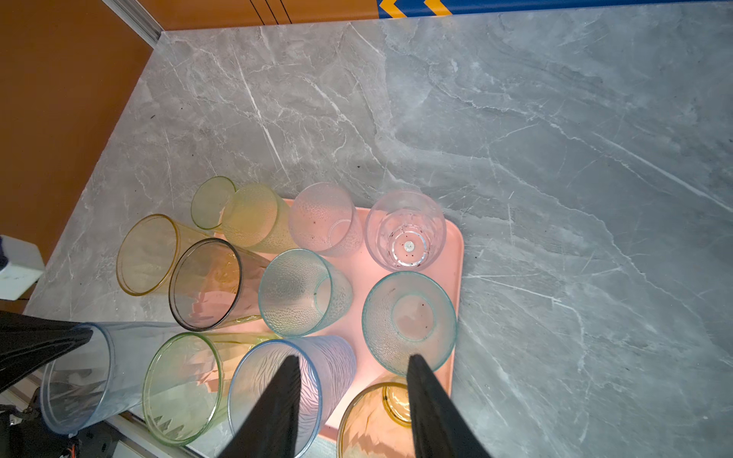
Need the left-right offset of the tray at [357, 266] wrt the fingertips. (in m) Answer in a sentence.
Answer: Lining my fingers up with the tray takes a sideways move of 0.004 m left.
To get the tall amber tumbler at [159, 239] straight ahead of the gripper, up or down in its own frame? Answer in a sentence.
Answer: To aim directly at the tall amber tumbler at [159, 239], the end effector must shift, in its own frame, down.
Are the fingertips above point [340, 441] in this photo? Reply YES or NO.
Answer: YES.
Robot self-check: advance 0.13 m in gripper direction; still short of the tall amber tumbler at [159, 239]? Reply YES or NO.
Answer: YES
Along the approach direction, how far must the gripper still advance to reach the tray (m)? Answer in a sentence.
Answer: Projected onto the approach axis, the distance from the fingertips to the tray comes to 0.235 m.
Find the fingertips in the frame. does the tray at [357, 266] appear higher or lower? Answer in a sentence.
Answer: In the frame, the tray at [357, 266] appears higher than the fingertips.
